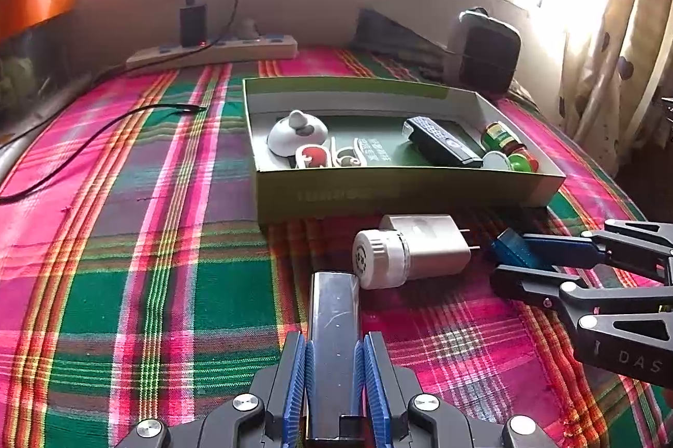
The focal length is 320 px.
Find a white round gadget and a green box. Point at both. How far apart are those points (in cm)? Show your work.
White round gadget: pixel (301, 128), depth ≈ 20.5 cm
Green box: pixel (399, 182), depth ≈ 17.0 cm
Offset in the image plane ≈ 7.5 cm
Depth offset = 20.5 - 17.0 = 3.5 cm
Total distance = √(offset in the image plane² + depth offset²) = √(7.5² + 3.5²) = 8.3 cm
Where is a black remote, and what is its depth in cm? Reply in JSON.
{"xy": [436, 145], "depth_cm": 22.0}
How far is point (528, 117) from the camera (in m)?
0.416
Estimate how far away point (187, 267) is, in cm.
14.9
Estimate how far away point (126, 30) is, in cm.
35.8
